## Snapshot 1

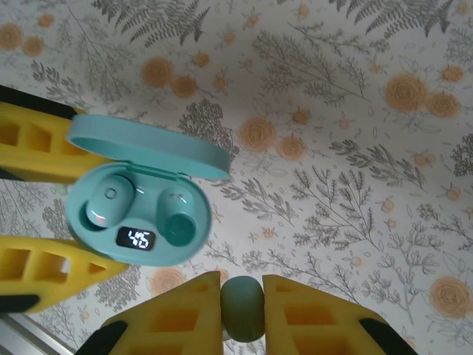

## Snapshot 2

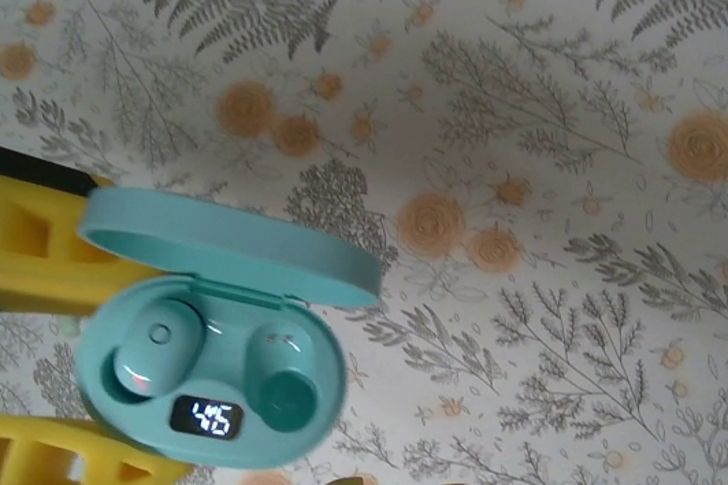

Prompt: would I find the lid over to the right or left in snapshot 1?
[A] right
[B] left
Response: [B]

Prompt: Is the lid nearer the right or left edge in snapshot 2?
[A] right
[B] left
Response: [B]

